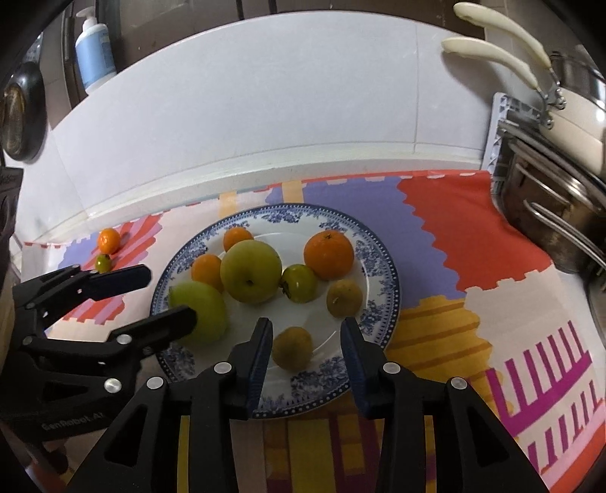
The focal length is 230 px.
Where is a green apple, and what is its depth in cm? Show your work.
Position in the image: (251, 266)
Endpoints: (243, 302), (258, 240)
Apparent size = sqrt((258 - 243)^2 + (302 - 240)^2) = 64 px
Physical size ≈ 4.7 cm
Depth = focal length * physical size / apparent size = 230 * 4.7 / 64 = 16.9 cm
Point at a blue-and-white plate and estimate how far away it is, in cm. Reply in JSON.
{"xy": [285, 226], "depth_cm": 24.6}
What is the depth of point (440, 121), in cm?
24.5
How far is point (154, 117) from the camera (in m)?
0.22
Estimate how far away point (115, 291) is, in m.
0.13
